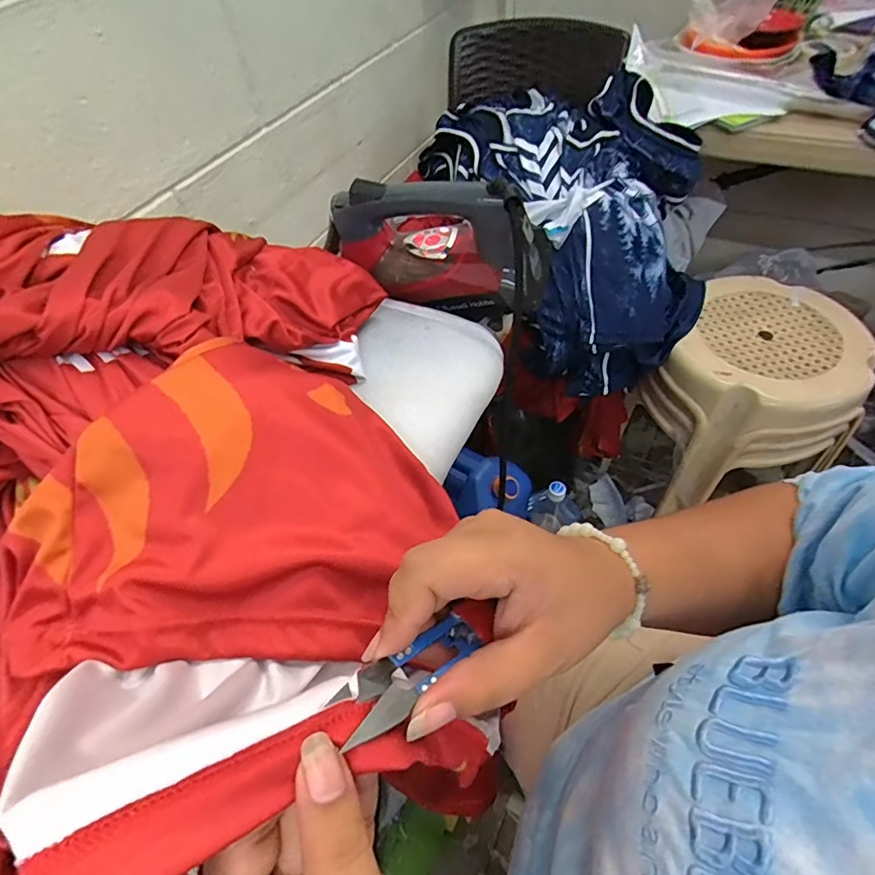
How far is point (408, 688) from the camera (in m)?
0.197
